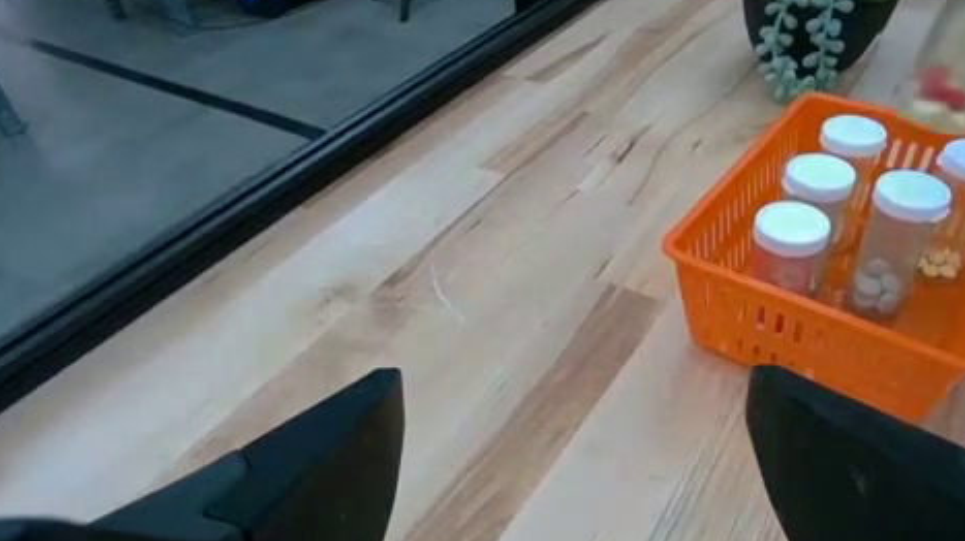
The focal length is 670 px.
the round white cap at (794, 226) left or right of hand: right
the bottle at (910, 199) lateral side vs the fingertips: right
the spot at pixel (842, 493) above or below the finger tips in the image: below
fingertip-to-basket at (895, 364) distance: 156 mm
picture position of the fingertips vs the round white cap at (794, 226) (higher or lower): lower
